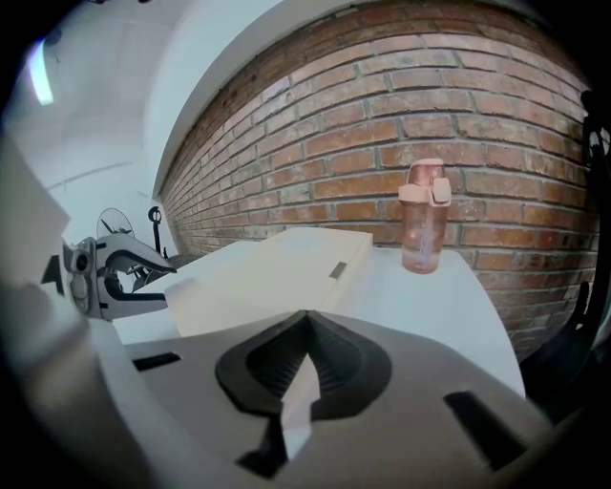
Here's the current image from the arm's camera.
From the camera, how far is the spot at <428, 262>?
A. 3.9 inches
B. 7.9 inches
B
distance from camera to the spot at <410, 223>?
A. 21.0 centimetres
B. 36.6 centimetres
A
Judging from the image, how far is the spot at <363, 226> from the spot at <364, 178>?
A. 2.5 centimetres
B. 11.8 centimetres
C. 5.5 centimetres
B
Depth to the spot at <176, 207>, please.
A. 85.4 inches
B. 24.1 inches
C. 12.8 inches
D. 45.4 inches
D
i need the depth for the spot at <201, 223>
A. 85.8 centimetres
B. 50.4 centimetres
A
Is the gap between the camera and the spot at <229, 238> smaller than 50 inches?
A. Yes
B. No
A
